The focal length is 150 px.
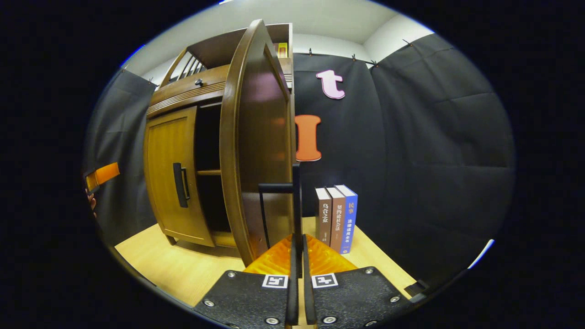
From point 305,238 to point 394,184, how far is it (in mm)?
1004

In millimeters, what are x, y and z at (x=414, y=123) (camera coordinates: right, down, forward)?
(805, -342, 679)

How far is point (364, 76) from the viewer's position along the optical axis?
2.700 feet

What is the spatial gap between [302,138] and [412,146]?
2.439 ft

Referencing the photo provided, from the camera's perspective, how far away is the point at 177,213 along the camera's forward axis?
368 millimetres

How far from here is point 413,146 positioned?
71.4 cm

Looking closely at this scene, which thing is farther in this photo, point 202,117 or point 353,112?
point 353,112

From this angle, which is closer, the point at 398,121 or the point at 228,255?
the point at 228,255

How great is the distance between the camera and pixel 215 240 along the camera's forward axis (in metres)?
0.410

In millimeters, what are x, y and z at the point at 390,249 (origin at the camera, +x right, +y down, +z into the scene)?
(772, 739, 800)

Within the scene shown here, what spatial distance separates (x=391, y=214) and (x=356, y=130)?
0.735 m

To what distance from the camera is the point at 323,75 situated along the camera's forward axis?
2.703 ft

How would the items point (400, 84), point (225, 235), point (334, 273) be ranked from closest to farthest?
point (334, 273) → point (225, 235) → point (400, 84)

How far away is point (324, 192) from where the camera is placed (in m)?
0.530

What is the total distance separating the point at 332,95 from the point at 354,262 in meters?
1.036

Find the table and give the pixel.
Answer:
(183,269)

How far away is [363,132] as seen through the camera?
86.5 cm

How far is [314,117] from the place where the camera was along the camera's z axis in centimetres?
85.1
